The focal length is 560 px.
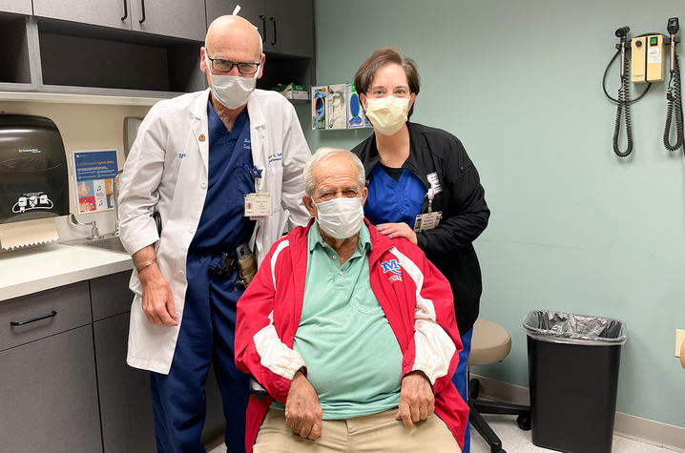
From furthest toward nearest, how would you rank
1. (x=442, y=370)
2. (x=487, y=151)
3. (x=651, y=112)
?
1. (x=487, y=151)
2. (x=651, y=112)
3. (x=442, y=370)

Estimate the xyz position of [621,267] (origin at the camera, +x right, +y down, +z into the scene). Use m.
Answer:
(1.28, 0.19, 2.57)

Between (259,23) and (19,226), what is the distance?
1.59 metres

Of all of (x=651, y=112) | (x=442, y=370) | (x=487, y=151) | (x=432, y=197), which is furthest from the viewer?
(x=487, y=151)

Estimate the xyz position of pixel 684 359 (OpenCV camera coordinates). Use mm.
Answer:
(887, 344, 1450)

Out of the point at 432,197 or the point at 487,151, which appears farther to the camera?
the point at 487,151

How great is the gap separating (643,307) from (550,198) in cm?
64

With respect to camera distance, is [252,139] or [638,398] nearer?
[252,139]

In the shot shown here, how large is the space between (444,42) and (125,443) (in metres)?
2.43

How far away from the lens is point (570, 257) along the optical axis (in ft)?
8.83

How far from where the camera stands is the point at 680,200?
2398mm

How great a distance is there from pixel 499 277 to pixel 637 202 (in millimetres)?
758

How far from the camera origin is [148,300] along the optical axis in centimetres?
182

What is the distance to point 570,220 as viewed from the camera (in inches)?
105

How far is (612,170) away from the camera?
100 inches

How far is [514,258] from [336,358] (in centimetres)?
163

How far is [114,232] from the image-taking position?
2.79 meters

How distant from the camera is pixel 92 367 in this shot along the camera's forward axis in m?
2.08

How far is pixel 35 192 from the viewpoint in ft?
7.51

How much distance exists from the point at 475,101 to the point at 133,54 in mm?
1763

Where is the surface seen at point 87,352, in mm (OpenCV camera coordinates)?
(-943, 465, 2066)

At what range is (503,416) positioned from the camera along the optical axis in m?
2.84
